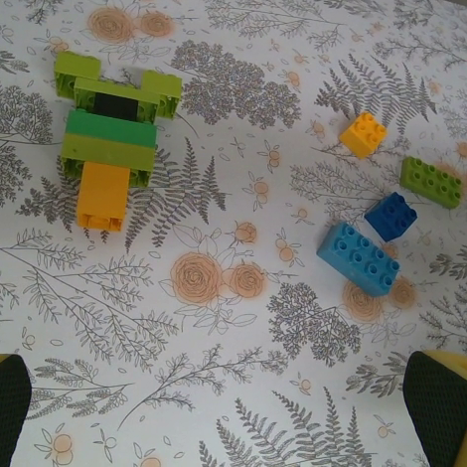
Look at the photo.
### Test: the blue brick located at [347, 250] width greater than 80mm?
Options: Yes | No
No

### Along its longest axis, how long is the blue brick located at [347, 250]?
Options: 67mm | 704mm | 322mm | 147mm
67mm

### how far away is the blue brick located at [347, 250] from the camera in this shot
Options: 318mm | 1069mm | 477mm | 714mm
318mm

